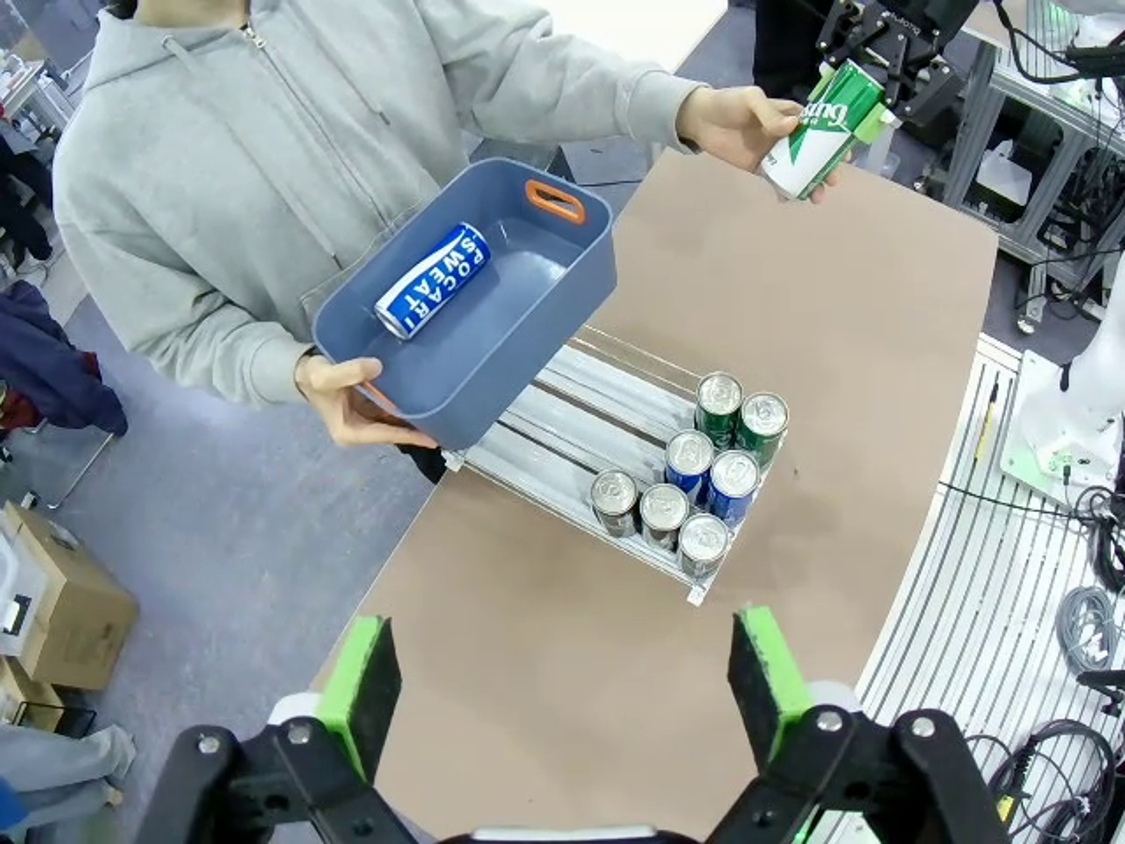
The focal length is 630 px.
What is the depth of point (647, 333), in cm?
87.8
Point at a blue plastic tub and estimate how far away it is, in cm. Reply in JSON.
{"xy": [549, 218], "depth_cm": 67.2}
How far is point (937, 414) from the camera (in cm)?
77.0
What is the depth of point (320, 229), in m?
0.625
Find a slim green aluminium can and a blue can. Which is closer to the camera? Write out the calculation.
Slim green aluminium can: at (802, 159), depth: about 47.1 cm
Blue can: at (419, 294), depth: about 63.1 cm
Compare the depths: 47.1 < 63.1
Closer to the camera: slim green aluminium can
